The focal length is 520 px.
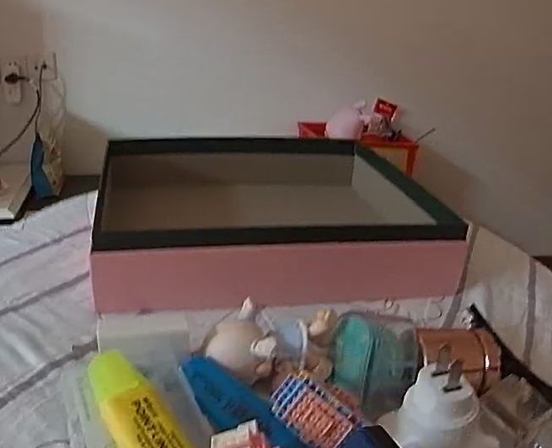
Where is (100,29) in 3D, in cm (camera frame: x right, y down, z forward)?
(-47.8, -58.4, 138.7)

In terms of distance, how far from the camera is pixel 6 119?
1.385 meters

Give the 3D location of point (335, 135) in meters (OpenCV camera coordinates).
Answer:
(0.185, -0.262, 1.534)

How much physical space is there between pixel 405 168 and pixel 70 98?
3.376 ft

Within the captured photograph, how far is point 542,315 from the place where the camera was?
0.390m

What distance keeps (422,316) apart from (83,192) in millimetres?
1214

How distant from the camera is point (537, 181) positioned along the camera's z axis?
1997 mm

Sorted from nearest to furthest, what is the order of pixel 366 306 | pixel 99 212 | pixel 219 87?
pixel 99 212 < pixel 366 306 < pixel 219 87

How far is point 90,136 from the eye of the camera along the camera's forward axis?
1495 millimetres

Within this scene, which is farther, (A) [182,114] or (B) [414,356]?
(A) [182,114]

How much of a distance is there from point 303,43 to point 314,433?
1499mm

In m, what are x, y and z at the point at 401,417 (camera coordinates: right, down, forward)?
(0.064, 0.088, 0.233)

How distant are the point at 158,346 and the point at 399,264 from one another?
0.653 ft

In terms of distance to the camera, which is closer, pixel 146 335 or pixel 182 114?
pixel 146 335

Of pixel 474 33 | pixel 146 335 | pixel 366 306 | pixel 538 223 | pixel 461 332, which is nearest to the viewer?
pixel 146 335

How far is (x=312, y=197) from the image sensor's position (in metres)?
0.561

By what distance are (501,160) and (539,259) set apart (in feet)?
1.860

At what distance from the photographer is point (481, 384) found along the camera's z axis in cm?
27.1

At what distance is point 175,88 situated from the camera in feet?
4.958

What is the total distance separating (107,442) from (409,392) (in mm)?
143

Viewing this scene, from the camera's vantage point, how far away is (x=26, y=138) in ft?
4.666

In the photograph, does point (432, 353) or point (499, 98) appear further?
point (499, 98)

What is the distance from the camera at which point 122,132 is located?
4.978ft
